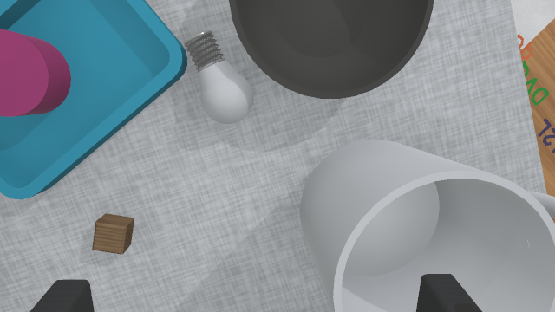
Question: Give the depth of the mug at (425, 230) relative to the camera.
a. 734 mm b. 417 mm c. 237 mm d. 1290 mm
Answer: c

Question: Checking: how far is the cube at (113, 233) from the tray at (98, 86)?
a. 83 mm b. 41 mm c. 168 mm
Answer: a

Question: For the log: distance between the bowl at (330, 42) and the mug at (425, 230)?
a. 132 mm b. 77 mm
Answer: a

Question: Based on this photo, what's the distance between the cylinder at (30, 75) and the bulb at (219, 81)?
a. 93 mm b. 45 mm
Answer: a

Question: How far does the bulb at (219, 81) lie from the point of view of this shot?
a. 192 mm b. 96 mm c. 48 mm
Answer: a

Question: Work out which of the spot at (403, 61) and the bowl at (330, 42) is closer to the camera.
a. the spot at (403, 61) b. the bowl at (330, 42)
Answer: a

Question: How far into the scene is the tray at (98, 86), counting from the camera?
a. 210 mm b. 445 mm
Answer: a

